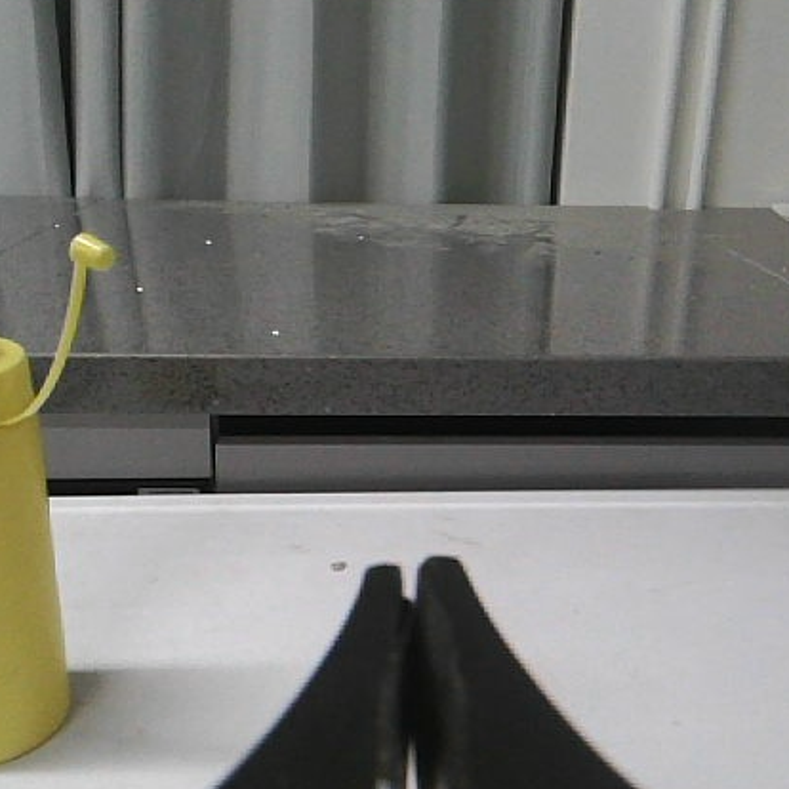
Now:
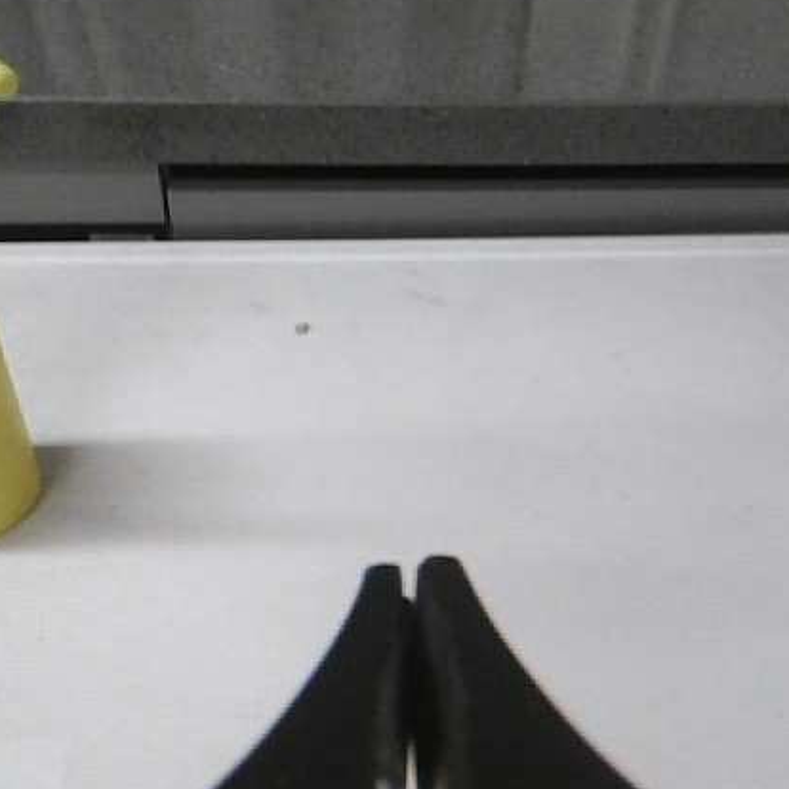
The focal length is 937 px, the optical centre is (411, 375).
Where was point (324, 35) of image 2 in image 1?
[365, 312]
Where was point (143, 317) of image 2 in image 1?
[183, 555]
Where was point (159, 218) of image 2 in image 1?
[205, 473]
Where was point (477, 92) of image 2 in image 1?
[504, 351]
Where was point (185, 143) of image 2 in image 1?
[236, 396]
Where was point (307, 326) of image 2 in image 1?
[344, 564]
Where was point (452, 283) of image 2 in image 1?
[486, 526]
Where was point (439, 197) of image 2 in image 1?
[471, 449]
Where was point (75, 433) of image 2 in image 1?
[107, 661]
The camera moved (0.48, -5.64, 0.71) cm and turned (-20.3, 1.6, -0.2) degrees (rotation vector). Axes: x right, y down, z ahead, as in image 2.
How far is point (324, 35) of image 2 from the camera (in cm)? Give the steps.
In image 1: (365, 312)
Lens distortion: small
Without the rotation = (365, 312) rotated by (20.3, -1.6, 0.2) degrees = (334, -46)
Shift in y = -46 - 35 = -81 px
Pixels from centre = -46 - 375 = -421 px
Depth = (focal length × move down - pixels from centre × move ahead) / shift = (937 × (-5.64) - (-421) × 0.71) / (-81) = (-5284.68 - (-298.91)) / (-81) = -4985.77 / (-81) = 61.6 cm
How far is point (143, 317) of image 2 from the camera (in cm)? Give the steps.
In image 1: (183, 555)
Lens distortion: small
Without the rotation = (183, 555) rotated by (20.3, -1.6, 0.2) degrees = (156, 219)
Shift in y = 219 - 317 = -98 px
Pixels from centre = 219 - 375 = -156 px
Depth = (focal length × move down - pixels from centre × move ahead) / shift = (937 × (-5.64) - (-156) × 0.71) / (-98) = (-5284.68 - (-110.76)) / (-98) = -5173.92 / (-98) = 52.8 cm
